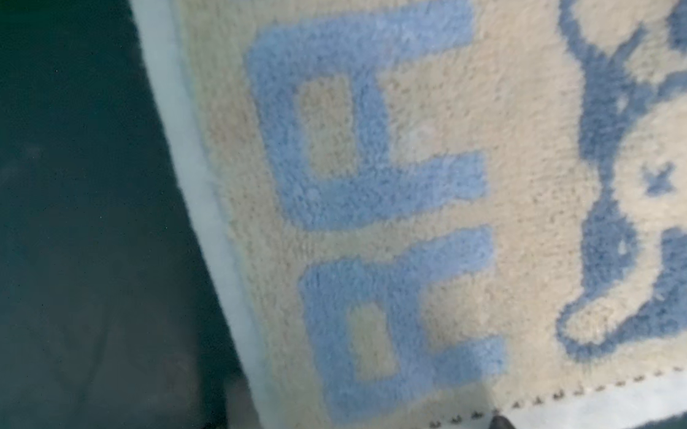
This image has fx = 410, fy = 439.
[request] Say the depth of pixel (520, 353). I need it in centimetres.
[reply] roughly 9.1 cm
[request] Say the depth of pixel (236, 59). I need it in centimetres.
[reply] roughly 6.9 cm
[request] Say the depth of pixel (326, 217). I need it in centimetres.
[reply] roughly 7.9 cm
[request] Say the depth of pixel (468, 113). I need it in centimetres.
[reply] roughly 7.3 cm
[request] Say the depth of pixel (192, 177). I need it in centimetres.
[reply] roughly 7.7 cm
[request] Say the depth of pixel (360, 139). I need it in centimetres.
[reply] roughly 7.4 cm
